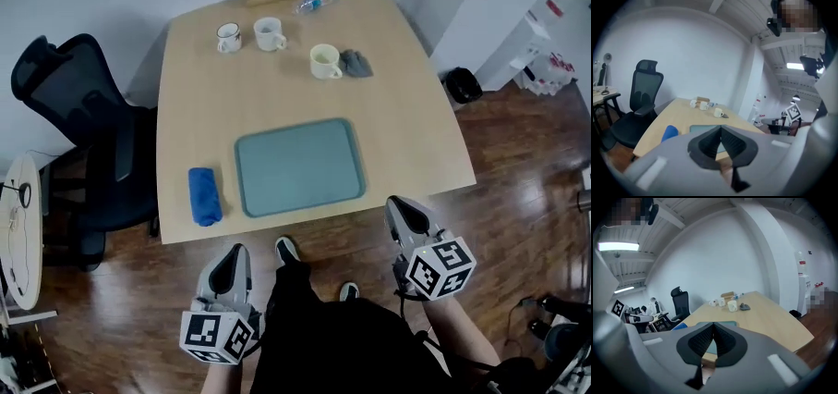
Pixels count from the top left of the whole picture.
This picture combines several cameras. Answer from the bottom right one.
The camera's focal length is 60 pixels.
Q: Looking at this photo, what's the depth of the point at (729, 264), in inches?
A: about 36.8 in
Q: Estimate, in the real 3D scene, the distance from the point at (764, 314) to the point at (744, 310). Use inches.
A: about 7.2 in
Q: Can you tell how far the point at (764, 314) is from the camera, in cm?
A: about 33.9 cm
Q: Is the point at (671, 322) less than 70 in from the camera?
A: yes
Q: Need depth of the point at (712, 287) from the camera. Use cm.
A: about 114.8 cm
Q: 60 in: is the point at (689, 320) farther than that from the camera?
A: no
